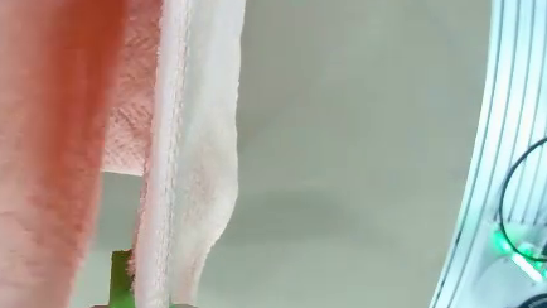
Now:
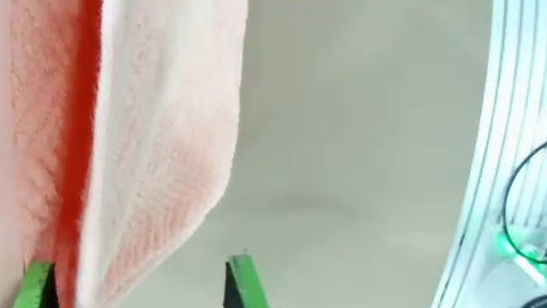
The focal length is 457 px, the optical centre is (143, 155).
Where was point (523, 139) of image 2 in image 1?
[520, 136]
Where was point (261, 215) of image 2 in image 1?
[256, 216]
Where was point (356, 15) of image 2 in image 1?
[353, 11]
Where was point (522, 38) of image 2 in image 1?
[519, 34]
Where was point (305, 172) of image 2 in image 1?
[301, 172]
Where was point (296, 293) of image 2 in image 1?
[292, 295]
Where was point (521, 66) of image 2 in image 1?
[518, 62]
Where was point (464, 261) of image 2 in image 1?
[460, 260]
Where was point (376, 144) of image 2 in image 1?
[373, 143]
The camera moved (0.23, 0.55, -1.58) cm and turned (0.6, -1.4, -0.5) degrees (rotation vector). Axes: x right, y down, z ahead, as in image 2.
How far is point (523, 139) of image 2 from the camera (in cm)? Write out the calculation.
Match in image 1: (520, 136)
Lens distortion: too large to triangulate
Depth ≈ 51.7 cm
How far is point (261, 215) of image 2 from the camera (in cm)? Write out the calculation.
Match in image 1: (256, 216)
Lens distortion: small
Corrected for the turn = (256, 216) rotated by (-0.6, 1.4, 0.5) degrees = (268, 222)
Parallax in x = 268 - 261 = 7 px, too small to triangulate
Depth ≈ 50.2 cm
